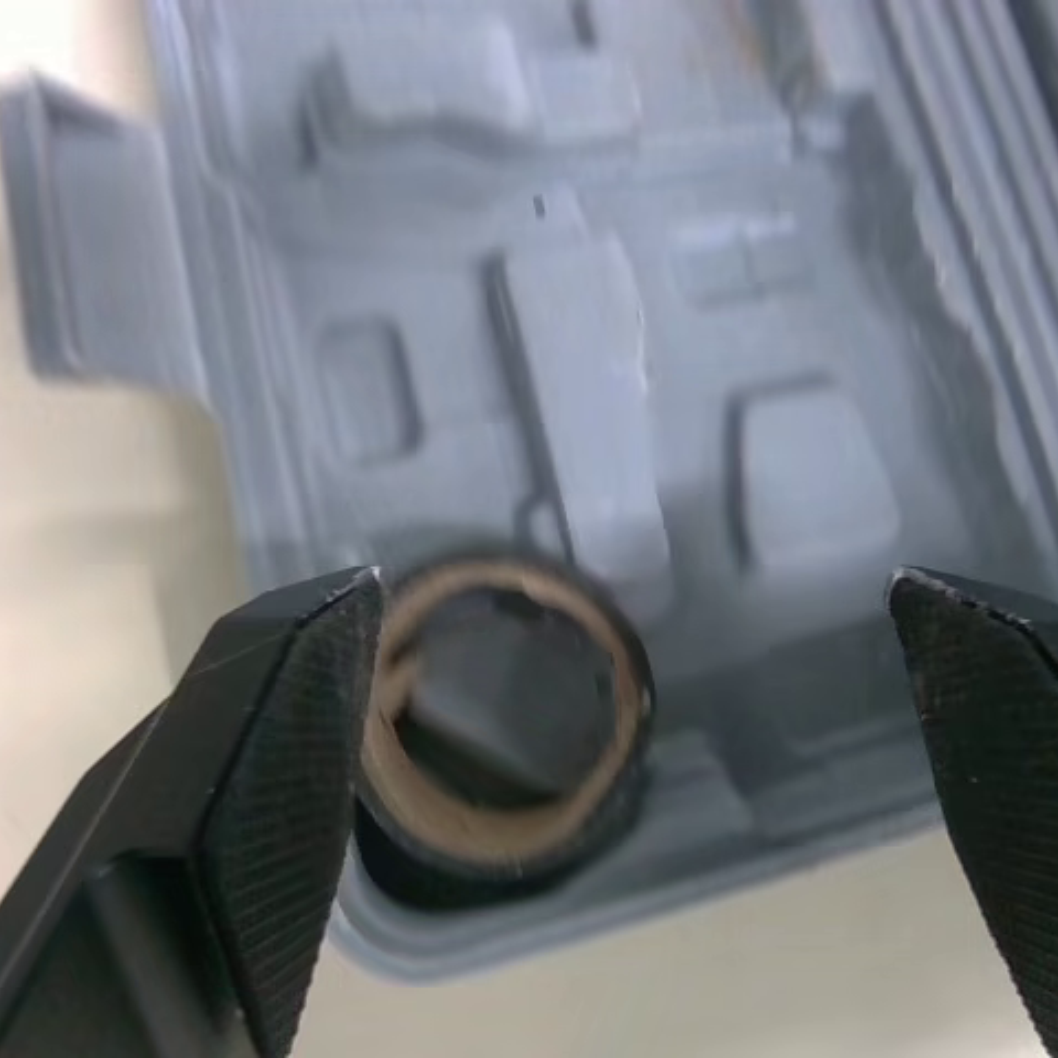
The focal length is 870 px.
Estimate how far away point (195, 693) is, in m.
0.069
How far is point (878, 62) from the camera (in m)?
0.148
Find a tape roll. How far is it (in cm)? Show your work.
Location: (441, 849)
Edge pixels: (486, 901), (529, 555)
Span in pixels = √((529 − 486)² + (901 − 555)²) = 349 px
True span ≈ 4.7 cm
Depth = focal length × true span / span in pixels = 870 × 4.7 / 349 = 11.7 cm
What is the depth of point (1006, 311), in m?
0.140
